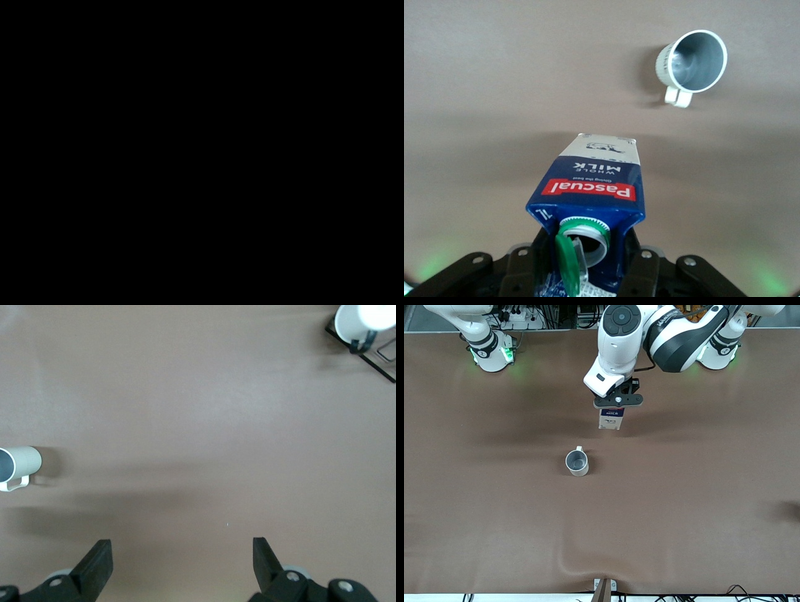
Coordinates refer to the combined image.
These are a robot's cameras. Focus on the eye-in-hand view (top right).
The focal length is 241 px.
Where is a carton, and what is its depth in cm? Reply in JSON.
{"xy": [590, 192], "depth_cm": 14.0}
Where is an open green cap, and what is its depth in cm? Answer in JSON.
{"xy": [569, 261], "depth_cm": 12.0}
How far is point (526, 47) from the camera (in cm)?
41.4
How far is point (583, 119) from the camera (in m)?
0.451
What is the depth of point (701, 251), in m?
0.543
